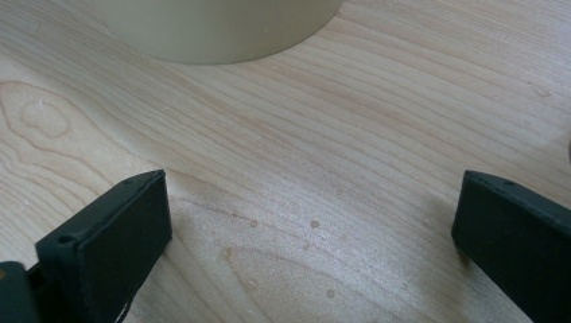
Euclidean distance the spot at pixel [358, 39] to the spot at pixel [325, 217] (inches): 3.4
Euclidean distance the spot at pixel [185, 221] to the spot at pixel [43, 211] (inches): 2.0
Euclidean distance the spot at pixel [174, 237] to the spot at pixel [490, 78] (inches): 5.6
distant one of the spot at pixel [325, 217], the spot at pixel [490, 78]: spot at pixel [490, 78]
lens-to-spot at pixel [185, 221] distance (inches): 3.9
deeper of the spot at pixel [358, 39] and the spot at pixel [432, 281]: spot at pixel [358, 39]
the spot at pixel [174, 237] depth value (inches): 3.8
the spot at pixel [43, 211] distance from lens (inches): 4.0
